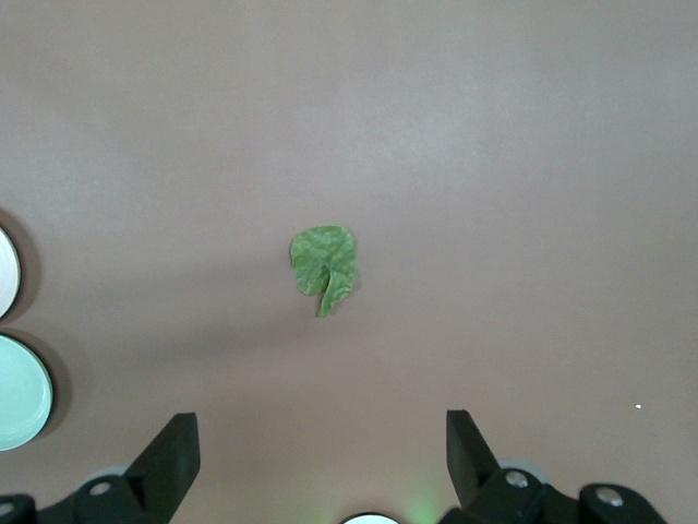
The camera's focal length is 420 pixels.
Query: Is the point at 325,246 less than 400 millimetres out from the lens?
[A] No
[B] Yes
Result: [A] No
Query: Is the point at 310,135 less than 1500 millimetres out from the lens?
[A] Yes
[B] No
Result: [A] Yes
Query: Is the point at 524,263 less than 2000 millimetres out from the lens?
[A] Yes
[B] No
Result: [A] Yes
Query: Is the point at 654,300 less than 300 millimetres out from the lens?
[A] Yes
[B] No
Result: [B] No
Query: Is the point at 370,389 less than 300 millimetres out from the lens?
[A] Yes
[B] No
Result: [B] No
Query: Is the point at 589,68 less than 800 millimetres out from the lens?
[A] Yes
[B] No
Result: [A] Yes
